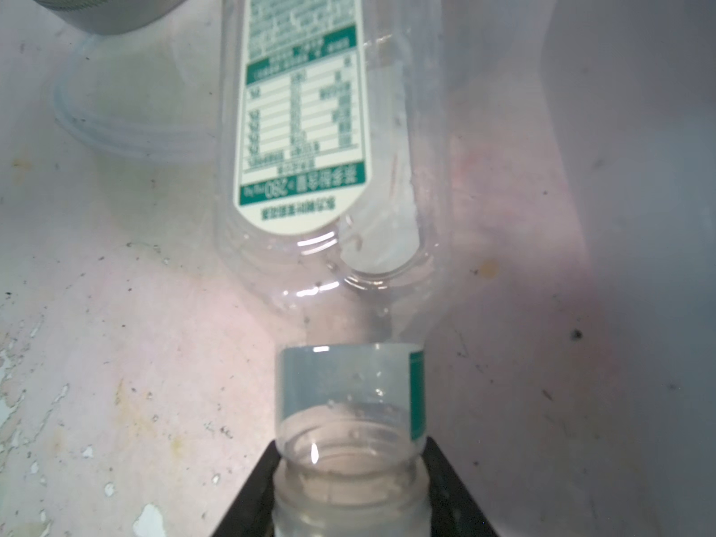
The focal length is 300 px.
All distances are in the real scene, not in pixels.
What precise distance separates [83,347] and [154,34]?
17.2cm

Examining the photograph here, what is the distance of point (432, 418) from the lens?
10.8 cm

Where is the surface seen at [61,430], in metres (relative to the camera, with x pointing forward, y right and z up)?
(0.165, -0.172, -0.088)

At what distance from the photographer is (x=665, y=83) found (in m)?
0.10

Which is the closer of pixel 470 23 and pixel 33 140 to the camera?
pixel 470 23

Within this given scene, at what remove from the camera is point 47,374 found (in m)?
0.17

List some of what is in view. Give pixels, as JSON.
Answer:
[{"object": "clear plastic bottle", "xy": [306, 139]}]

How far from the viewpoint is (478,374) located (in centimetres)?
10.5

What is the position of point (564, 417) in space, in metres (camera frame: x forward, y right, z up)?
(0.097, 0.066, -0.045)

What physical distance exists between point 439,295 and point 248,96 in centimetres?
8.3

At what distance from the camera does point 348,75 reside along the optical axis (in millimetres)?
66

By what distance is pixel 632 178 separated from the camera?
10.0cm

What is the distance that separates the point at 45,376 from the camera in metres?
0.17

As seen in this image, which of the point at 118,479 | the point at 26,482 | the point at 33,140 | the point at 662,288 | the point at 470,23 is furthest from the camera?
the point at 33,140

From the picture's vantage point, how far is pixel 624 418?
93 millimetres

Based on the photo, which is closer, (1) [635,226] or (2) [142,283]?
(1) [635,226]

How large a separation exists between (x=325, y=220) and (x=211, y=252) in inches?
4.04

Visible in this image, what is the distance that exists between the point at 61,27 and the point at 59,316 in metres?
0.18
